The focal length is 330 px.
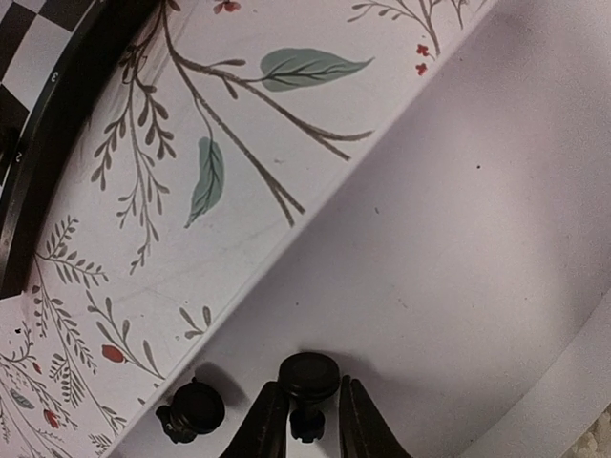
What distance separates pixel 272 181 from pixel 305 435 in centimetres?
7.9

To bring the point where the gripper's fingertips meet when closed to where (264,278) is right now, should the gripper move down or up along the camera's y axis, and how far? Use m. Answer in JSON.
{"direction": "up", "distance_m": 0.037}

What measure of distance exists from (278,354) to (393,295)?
3.9 cm

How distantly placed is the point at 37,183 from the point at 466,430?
0.178m

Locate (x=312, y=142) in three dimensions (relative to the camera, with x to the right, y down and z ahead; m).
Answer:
(0.002, -0.024, 0.091)

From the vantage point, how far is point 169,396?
4.04 inches

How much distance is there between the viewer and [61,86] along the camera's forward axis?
0.080 metres

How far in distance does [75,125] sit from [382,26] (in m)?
0.109

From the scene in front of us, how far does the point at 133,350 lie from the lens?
0.102 meters

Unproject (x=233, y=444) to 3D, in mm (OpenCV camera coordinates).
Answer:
(-16, 48, 60)

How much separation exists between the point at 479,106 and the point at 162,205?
0.102 m

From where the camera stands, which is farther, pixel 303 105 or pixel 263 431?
pixel 303 105

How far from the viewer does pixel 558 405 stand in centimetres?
8.6

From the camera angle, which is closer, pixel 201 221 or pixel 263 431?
pixel 263 431

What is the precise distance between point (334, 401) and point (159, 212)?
8.2 centimetres

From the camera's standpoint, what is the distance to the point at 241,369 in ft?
0.319

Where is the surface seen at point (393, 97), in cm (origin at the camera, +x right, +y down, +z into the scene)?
(2.5, -3.7, 8.7)

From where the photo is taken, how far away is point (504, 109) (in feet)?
0.272

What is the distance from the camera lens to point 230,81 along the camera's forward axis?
9.1 centimetres

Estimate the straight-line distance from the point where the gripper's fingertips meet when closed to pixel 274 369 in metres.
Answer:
0.014

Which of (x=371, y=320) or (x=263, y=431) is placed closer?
(x=263, y=431)

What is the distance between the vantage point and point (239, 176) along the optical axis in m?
0.093

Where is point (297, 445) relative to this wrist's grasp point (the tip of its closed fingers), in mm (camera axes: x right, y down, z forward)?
(-5, 25, 4)

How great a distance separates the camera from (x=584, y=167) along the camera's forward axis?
8.1 cm

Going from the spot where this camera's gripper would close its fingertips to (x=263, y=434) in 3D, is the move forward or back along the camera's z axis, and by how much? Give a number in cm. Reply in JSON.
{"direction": "back", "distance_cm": 2.8}
